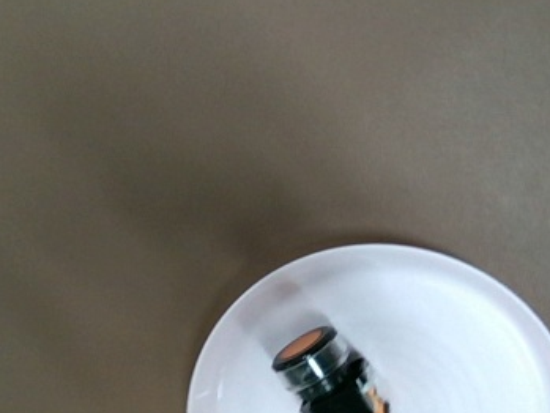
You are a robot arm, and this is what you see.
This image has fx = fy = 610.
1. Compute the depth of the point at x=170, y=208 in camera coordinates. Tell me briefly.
Close to 30.4 cm.
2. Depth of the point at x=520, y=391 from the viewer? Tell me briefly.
27.0 cm.
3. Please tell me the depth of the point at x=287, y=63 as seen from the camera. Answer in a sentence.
I'd estimate 28.8 cm.
